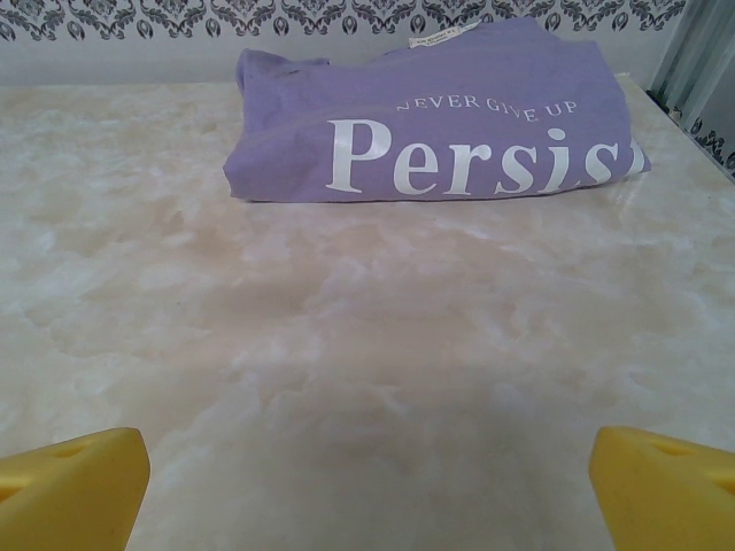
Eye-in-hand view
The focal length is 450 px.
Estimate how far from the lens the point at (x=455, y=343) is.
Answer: 21.5 cm
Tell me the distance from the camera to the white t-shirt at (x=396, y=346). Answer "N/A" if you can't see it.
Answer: N/A
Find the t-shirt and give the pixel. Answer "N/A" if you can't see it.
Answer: (x=442, y=115)
